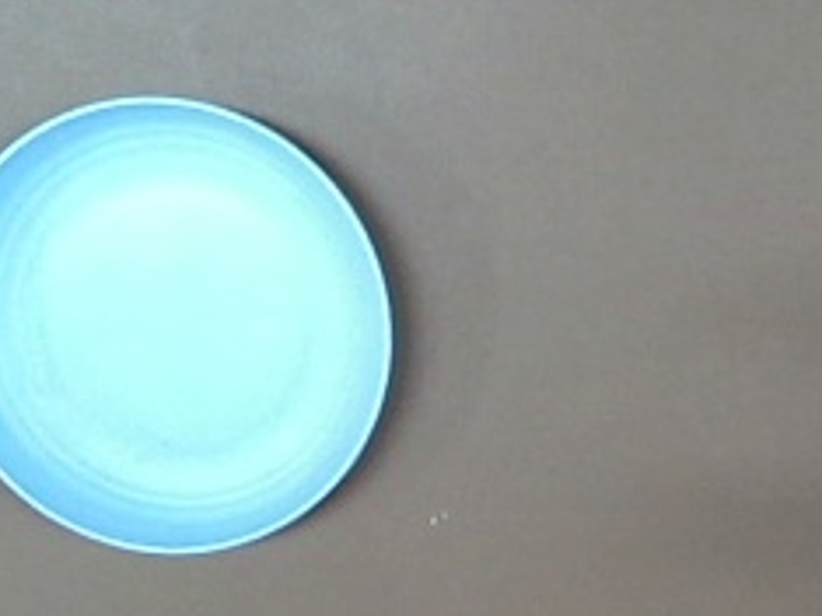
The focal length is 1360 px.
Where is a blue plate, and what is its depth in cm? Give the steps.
Pixel: (162, 302)
Edge pixels: (162, 99), (162, 551)
Apparent span = 551 − 99 = 452 px
Actual span ≈ 19.8 cm
Distance from the camera = focal length × actual span ÷ apparent span = 1360 × 19.8 ÷ 452 = 59.6 cm
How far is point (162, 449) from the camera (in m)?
0.610
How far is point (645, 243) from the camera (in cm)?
60.1
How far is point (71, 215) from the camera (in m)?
0.590
